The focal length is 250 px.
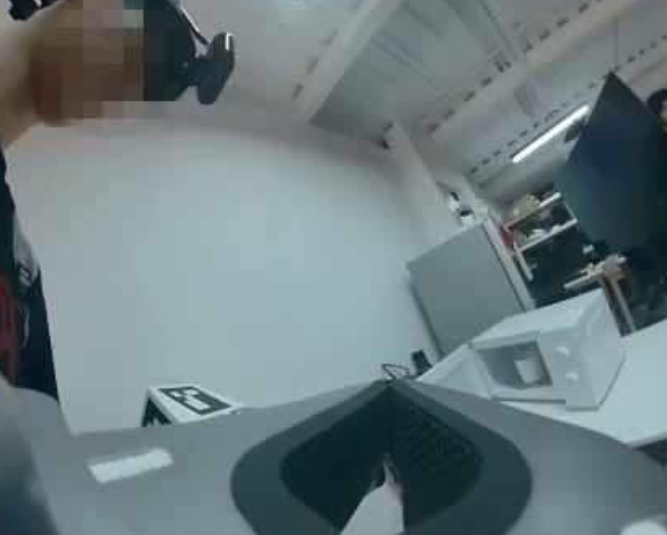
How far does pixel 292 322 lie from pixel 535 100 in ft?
11.84

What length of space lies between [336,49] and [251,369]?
1826mm

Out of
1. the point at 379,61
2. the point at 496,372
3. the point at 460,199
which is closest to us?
the point at 496,372

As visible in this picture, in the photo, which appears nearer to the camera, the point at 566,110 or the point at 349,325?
the point at 349,325

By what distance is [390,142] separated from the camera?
2.22 metres

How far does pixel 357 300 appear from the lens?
1283 mm

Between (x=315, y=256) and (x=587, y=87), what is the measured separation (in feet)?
13.66

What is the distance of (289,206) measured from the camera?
134.5 centimetres

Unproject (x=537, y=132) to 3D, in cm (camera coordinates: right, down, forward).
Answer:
(295.4, -209.2, 260.0)

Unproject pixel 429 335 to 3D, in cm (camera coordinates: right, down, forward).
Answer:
(58.2, 42.8, 141.4)

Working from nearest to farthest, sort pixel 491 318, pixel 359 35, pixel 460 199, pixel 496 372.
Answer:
pixel 496 372 → pixel 491 318 → pixel 359 35 → pixel 460 199

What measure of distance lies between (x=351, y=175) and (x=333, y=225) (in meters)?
0.55

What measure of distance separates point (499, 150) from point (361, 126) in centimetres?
248.2

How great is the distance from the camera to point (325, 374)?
1021 mm

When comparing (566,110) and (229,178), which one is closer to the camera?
(229,178)

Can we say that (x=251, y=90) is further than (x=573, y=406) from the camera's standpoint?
Yes

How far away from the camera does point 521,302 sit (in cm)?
93.3

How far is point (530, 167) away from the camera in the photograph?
290.9cm

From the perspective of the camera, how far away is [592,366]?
1.256 ft

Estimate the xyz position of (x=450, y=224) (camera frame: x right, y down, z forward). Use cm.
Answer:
(91.5, -34.8, 177.3)

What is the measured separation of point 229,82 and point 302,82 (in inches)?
20.49

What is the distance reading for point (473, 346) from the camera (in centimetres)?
79.6

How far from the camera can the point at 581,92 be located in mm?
1804
